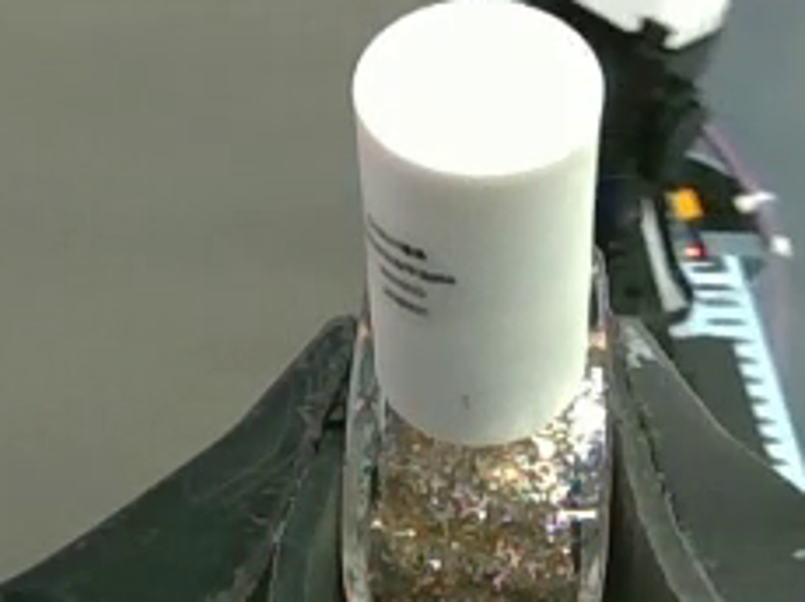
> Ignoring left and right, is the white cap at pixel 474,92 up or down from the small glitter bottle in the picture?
up
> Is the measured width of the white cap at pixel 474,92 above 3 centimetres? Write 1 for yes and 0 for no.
0
